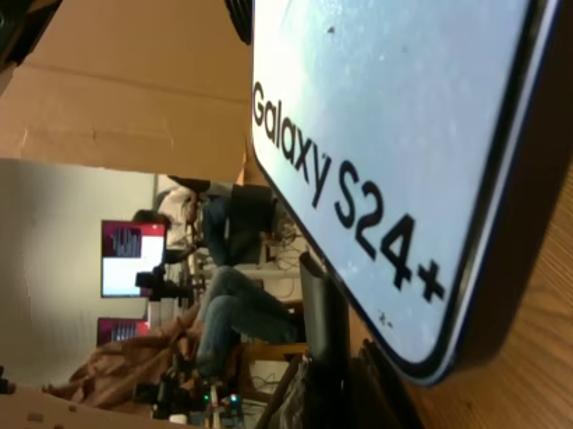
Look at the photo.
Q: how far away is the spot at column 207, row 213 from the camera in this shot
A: Somewhere near 3.594 meters.
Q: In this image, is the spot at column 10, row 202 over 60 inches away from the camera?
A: yes
